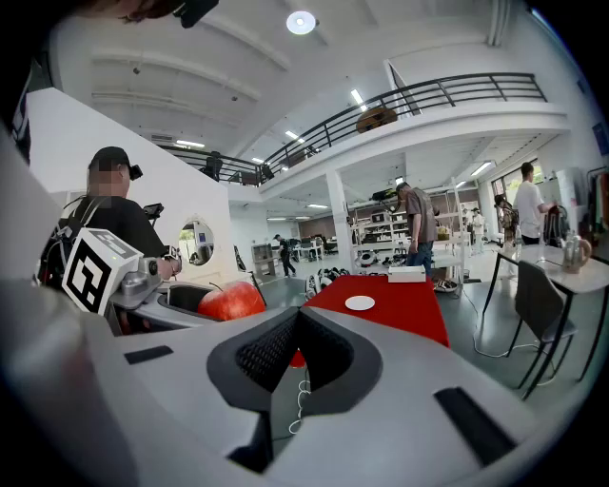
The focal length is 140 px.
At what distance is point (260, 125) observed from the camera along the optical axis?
402.6 centimetres

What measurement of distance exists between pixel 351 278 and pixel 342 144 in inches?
99.93

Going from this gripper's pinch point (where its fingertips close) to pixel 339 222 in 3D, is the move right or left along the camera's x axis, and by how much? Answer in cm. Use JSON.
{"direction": "right", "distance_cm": 71.9}

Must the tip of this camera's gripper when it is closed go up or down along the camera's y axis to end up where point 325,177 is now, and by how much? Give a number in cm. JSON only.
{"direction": "up", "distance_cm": 145.9}

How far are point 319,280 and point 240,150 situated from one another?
5626 millimetres

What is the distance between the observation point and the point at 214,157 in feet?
10.647

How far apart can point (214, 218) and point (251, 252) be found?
346.3 centimetres

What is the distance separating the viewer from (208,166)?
3.281 m

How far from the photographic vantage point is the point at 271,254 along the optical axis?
18.555 ft

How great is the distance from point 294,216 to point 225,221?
168.43 inches

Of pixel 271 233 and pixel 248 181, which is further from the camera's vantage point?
pixel 271 233

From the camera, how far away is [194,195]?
157.4 cm

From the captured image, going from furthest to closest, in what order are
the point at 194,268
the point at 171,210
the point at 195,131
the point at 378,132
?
the point at 195,131, the point at 378,132, the point at 194,268, the point at 171,210

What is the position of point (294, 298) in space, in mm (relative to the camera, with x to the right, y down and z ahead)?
(-189, 1222, 2853)

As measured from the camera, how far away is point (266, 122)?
386.2 cm

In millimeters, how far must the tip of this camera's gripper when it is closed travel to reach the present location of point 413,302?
778

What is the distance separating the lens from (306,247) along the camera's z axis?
6.164 meters

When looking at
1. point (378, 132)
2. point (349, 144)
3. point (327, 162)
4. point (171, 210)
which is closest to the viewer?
point (171, 210)

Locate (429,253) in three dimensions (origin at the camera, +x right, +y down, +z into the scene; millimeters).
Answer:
(1541, 174, 1428)

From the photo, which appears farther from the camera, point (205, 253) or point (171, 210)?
point (205, 253)

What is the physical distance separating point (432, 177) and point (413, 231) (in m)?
4.397

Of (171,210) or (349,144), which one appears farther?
(349,144)

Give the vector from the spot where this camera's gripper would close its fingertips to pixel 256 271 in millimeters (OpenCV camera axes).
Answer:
(-1746, 1147, 5029)

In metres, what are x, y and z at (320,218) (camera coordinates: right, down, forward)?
(0.731, -0.931, 6.285)

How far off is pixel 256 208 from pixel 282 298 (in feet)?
12.468

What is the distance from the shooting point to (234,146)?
5.070 m

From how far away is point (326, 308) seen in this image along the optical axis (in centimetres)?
73.8
